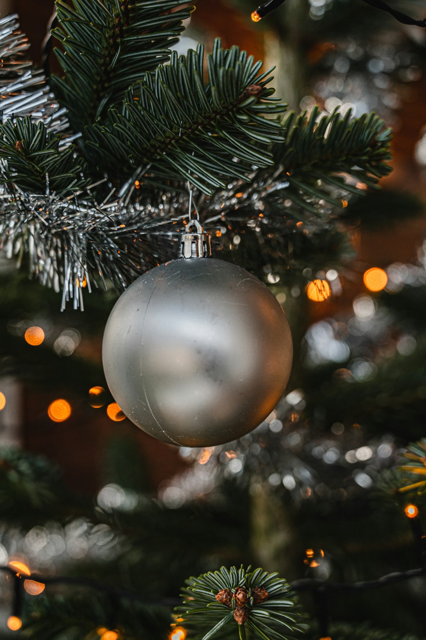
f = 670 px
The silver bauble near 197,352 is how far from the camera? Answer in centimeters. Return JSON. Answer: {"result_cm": 24.8}
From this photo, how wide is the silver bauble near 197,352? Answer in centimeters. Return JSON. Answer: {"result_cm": 7.1}
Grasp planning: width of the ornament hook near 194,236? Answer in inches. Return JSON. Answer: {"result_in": 0.5}
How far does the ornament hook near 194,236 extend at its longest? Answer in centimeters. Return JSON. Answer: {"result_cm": 3.2}
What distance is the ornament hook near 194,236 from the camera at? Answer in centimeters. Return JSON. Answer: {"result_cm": 28.4}
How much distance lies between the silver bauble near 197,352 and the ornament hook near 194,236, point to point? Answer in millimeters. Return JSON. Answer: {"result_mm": 60}
